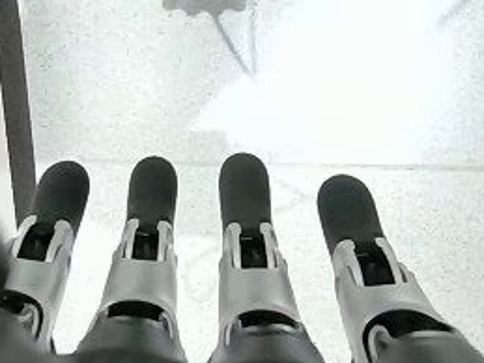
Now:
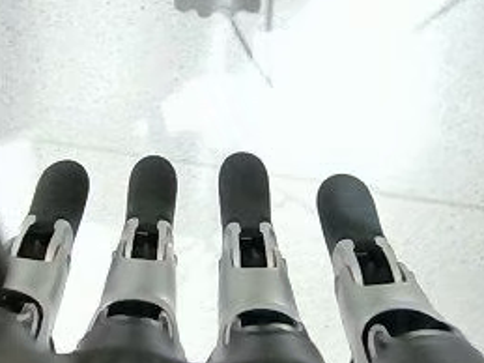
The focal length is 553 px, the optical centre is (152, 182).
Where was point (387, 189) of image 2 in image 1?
[445, 163]
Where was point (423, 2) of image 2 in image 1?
out of view
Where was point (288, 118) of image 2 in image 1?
[332, 105]
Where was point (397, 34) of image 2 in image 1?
[434, 4]
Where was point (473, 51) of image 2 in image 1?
out of view
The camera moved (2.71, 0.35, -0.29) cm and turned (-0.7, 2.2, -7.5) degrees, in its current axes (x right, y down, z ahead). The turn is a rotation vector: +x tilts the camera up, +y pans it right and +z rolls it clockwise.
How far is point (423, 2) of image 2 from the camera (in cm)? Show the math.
In image 1: out of view, so can't triangulate
Depth ≈ 46.8 cm
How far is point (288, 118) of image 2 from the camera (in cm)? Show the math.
In image 1: (332, 105)
Lens distortion: small
Without the rotation = (332, 105) rotated by (0.7, -2.2, 7.5) degrees = (318, 122)
Shift in x = 318 − 288 = 30 px
Pixels from centre = 318 − 152 = 166 px
Depth = (focal length × move right − pixels from centre × move ahead) / shift = (553 × 2.71 − 166 × (-0.29)) / 30 = (1498.63 − (-48.14)) / 30 = 1546.77 / 30 = 51.6 cm
